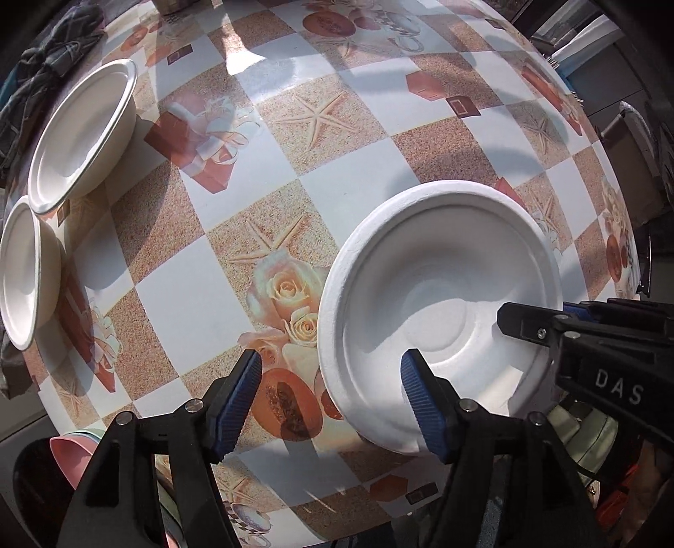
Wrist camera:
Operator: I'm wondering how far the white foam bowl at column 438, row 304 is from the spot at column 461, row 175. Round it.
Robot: 8 centimeters.
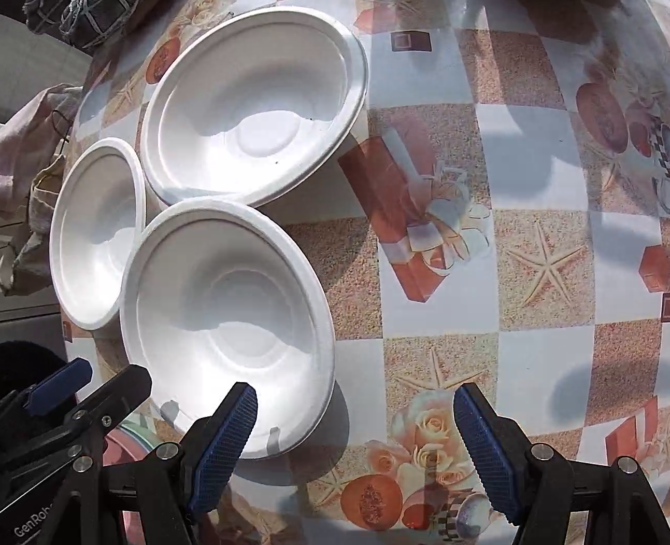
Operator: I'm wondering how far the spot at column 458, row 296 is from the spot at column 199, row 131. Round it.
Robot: 21 centimeters.
